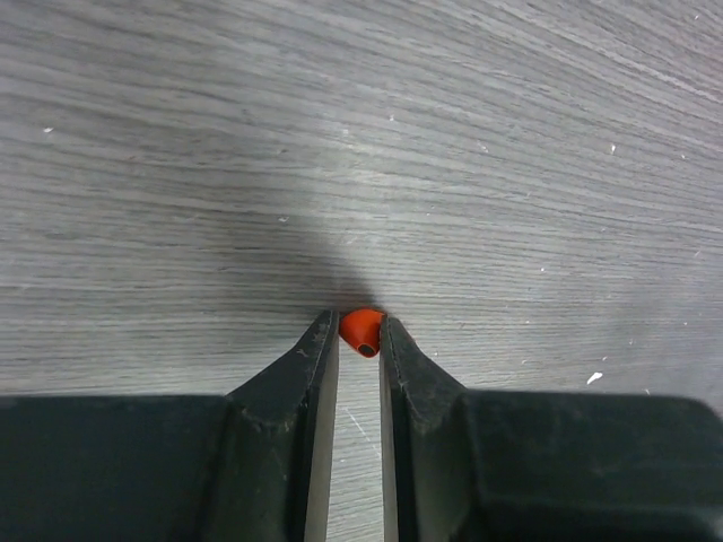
More than 78 mm between the camera and pixel <116, 352>? (Y/N)
Answer:
Y
Pixel <495, 245> vs pixel <280, 193>: how much deeper into the scene is the first?
Answer:
With pixel <280, 193> set to zero depth, pixel <495, 245> sits at 41 mm.
Given pixel <650, 244> and pixel <177, 341>, return the one farther from the camera.
Answer:
Comparing pixel <177, 341> and pixel <650, 244>, the more distant object is pixel <650, 244>.
What's the camera depth reading for pixel <653, 184>?
Answer:
The distance between the camera and pixel <653, 184> comes out to 185 mm.
depth of pixel <659, 112>
Answer:
Along the camera's viewing axis, pixel <659, 112> is 167 mm out.
Measure how far pixel <650, 244> and pixel <495, 245> are from each other.
Answer:
The Euclidean distance from pixel <650, 244> to pixel <495, 245> measures 92 mm.
